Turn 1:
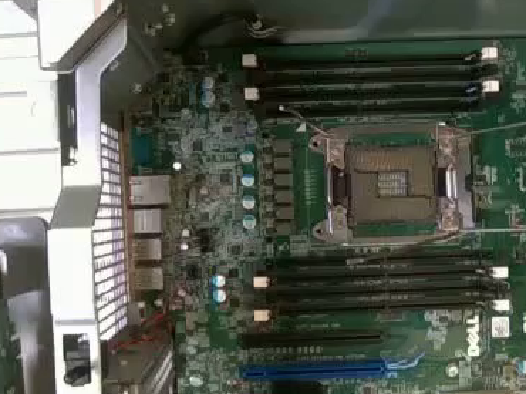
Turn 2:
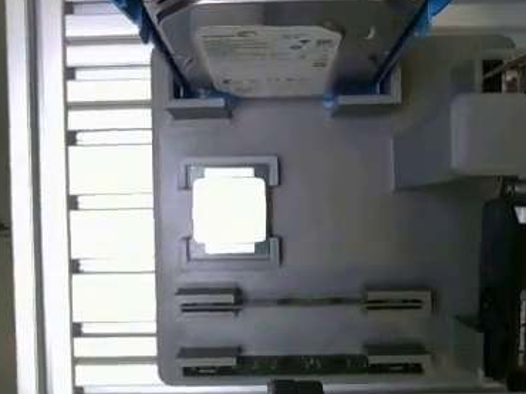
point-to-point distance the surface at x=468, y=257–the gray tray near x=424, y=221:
3.4 cm
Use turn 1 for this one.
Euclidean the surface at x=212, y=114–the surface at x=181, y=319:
13.2 cm
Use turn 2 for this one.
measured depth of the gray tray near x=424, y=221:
33.4 cm
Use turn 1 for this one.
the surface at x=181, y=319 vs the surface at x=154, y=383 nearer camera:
the surface at x=154, y=383
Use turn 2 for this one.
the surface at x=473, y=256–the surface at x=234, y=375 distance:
15.7 cm
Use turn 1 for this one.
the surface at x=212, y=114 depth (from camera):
35.8 cm
